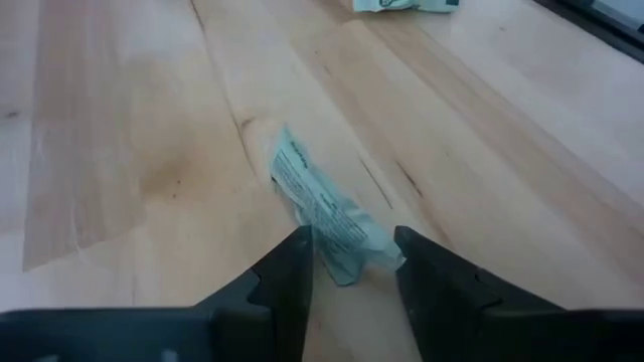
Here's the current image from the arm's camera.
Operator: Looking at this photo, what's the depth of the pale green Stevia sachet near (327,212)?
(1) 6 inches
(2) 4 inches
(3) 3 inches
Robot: (2)
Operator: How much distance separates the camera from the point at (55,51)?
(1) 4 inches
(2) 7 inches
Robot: (2)
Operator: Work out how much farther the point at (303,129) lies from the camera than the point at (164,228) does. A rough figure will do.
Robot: 1 inch
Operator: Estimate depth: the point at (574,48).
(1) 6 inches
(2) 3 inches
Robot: (1)
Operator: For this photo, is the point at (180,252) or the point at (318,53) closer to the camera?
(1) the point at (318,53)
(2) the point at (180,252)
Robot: (2)
